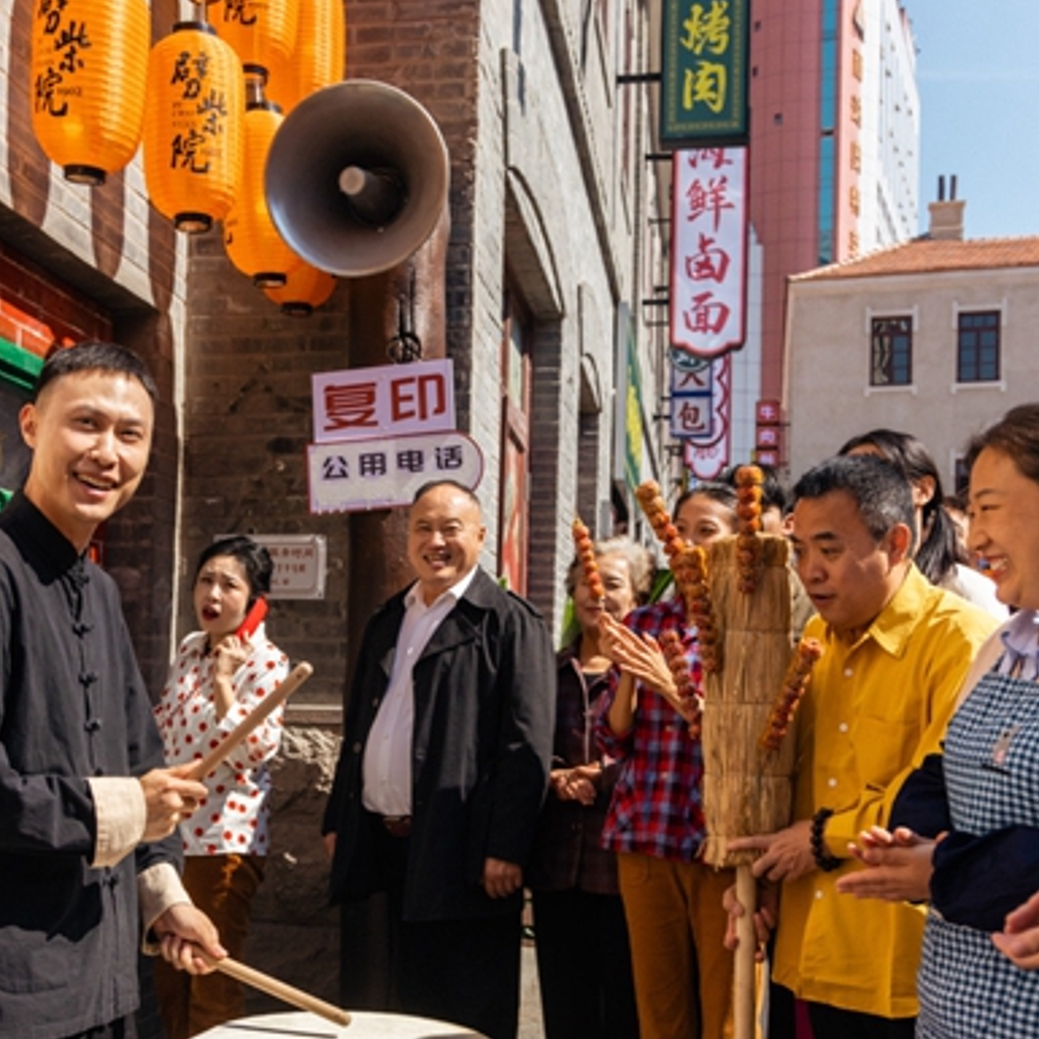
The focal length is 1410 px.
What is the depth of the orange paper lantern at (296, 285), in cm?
580.1
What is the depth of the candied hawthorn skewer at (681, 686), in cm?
316.4
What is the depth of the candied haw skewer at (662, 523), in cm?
279.2
